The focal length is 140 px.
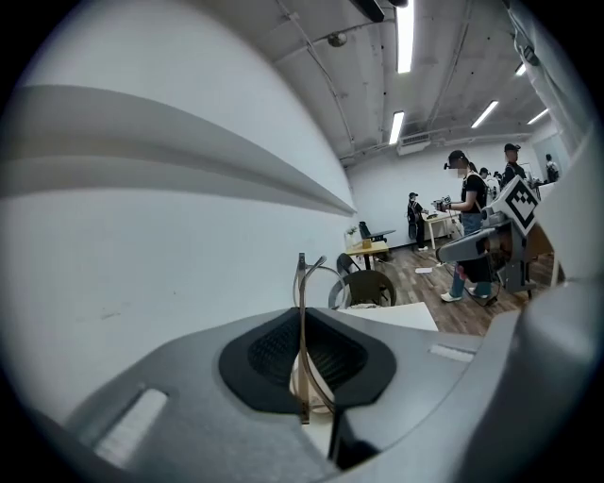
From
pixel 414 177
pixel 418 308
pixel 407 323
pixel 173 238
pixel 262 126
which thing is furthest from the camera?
pixel 414 177

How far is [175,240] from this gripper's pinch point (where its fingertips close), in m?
0.43

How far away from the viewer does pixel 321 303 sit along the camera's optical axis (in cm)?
106.2

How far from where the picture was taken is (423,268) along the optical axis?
222.8 cm

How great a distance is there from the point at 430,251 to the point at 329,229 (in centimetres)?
318.5

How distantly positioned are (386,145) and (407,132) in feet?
2.81

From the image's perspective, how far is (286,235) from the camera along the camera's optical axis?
32.90 inches

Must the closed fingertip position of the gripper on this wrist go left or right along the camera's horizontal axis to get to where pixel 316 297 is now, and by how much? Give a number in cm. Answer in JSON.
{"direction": "right", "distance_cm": 10.0}

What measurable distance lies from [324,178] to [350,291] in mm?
1123

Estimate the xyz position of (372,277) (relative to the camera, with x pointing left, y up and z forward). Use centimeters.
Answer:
(-63.0, -35.3, 118.0)

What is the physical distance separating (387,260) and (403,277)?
119.9 centimetres

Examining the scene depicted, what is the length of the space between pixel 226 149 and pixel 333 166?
7.211 feet

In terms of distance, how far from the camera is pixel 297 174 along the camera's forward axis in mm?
851

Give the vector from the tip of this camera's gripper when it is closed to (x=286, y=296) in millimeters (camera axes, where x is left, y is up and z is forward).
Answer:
(90, -252, 602)

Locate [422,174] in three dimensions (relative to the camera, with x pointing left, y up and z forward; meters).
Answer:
(-3.900, 2.104, 3.570)

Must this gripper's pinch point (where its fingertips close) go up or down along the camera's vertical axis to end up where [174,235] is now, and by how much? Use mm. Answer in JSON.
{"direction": "up", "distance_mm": 63}

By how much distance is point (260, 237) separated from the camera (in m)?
0.65

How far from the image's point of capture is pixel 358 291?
4.074 ft

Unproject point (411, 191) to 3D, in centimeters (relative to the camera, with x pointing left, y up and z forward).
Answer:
(-353.5, 150.8, 379.8)

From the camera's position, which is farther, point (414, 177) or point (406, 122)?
point (414, 177)

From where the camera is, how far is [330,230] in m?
1.69

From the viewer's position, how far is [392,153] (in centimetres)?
389.0

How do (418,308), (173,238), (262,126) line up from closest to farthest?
(173,238)
(418,308)
(262,126)

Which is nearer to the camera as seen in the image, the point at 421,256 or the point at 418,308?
the point at 418,308

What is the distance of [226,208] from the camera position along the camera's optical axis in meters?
0.50

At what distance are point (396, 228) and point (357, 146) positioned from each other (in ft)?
9.32

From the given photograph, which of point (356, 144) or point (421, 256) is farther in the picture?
point (356, 144)
